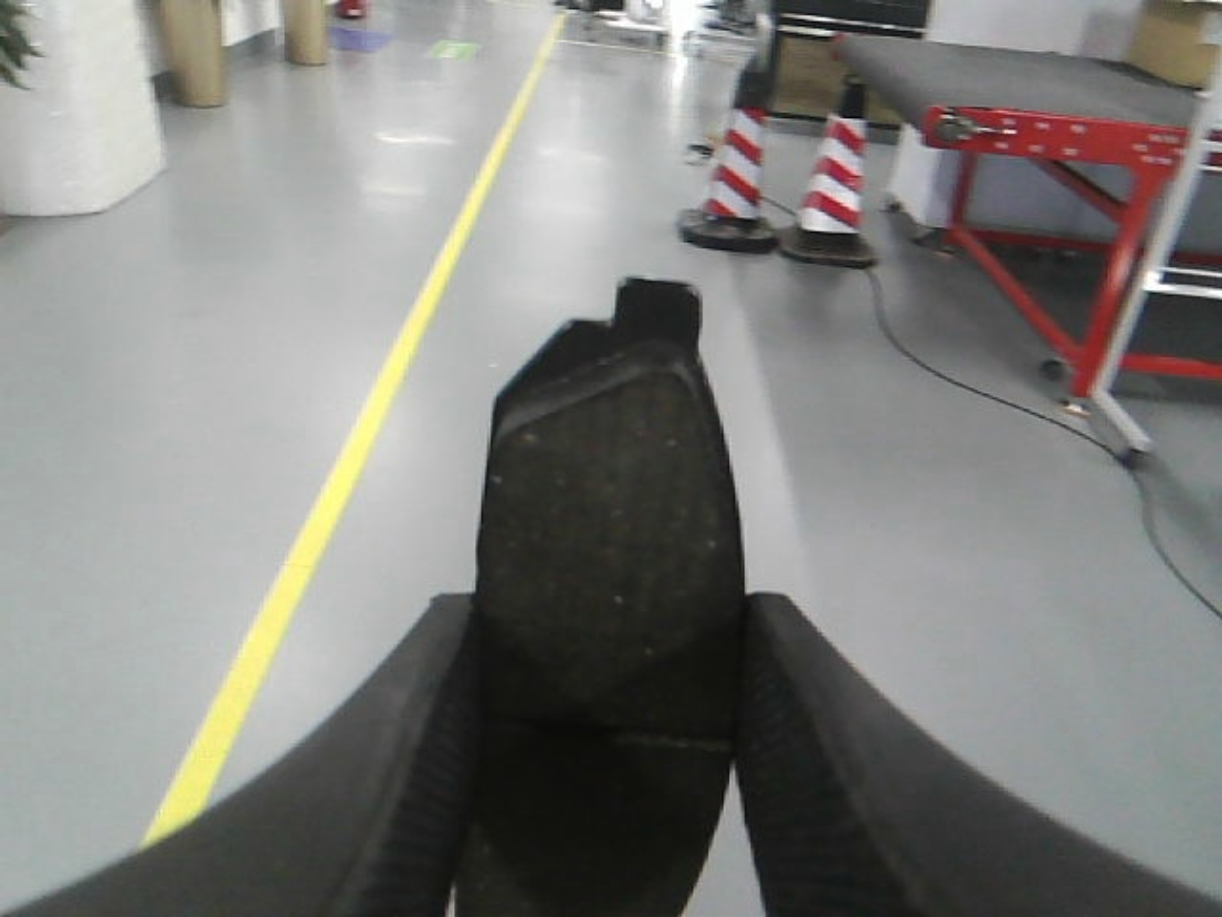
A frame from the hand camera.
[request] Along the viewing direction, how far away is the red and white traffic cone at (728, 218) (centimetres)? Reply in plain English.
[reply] Seen from the camera, the red and white traffic cone at (728, 218) lies at a depth of 361.0 cm.
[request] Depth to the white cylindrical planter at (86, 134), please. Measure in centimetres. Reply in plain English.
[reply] The white cylindrical planter at (86, 134) has a depth from the camera of 308.1 cm.
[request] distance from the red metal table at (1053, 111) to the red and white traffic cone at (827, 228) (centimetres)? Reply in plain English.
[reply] The Euclidean distance from the red metal table at (1053, 111) to the red and white traffic cone at (827, 228) measures 129.6 cm.
